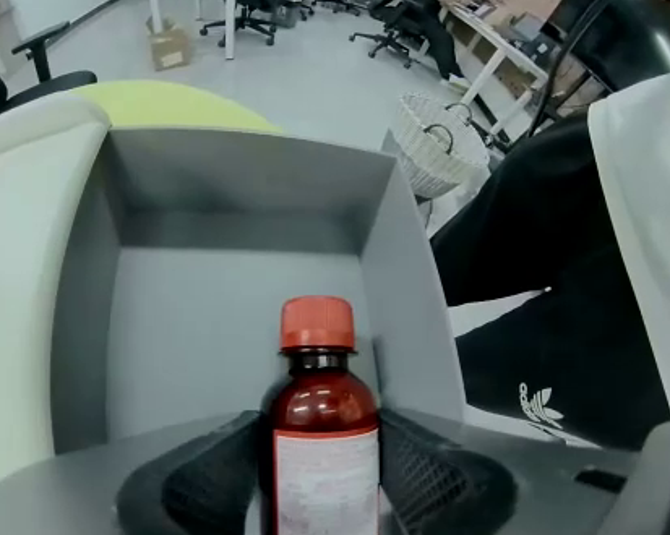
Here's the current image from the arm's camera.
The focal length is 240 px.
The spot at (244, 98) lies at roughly 4.2 feet from the camera.
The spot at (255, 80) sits 4.6 feet from the camera.
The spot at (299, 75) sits 5.0 feet from the camera.
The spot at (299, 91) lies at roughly 4.7 feet from the camera.
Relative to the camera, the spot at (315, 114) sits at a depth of 4.5 feet.
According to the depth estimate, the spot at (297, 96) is 4.6 feet from the camera.
